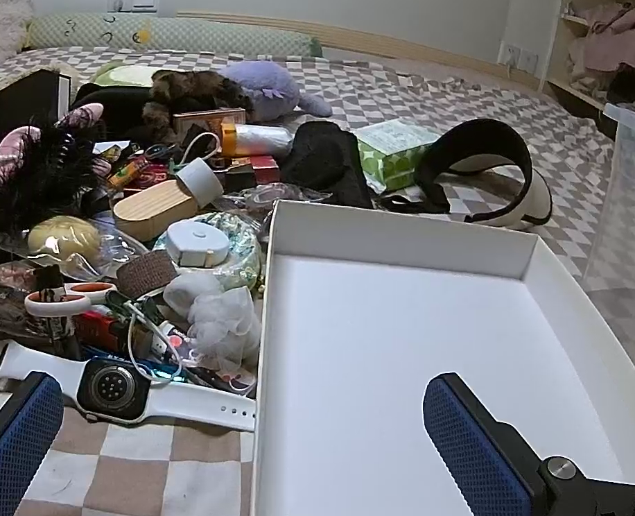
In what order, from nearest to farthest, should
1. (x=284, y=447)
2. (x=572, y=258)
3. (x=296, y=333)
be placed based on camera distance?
(x=284, y=447) < (x=296, y=333) < (x=572, y=258)

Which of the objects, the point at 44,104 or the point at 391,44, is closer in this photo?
the point at 44,104

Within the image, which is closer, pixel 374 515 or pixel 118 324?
pixel 374 515

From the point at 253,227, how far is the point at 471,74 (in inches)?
48.85

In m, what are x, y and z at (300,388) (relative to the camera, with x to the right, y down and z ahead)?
(-0.009, 0.081, 0.257)

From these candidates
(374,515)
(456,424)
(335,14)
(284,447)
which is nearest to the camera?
(456,424)

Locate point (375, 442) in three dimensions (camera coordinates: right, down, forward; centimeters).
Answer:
(3.7, 10.7, 23.3)

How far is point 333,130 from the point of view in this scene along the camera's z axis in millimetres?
536

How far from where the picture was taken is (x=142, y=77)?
1.655 feet

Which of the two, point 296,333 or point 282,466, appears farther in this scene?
point 296,333

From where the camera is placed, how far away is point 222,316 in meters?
0.242

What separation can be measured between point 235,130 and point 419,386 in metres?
0.338

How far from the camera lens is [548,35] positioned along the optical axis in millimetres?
1271

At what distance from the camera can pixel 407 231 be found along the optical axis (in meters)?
0.380

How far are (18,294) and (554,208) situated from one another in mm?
679

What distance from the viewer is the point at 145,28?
104.1cm

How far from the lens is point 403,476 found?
0.216 meters

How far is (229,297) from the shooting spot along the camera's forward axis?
246 mm

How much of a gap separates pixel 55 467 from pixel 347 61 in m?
1.154

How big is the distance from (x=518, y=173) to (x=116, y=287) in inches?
25.96

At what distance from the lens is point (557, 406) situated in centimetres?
27.3

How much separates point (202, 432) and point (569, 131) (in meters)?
1.169

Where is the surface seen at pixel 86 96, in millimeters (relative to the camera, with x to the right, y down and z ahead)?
(-277, -200, 441)
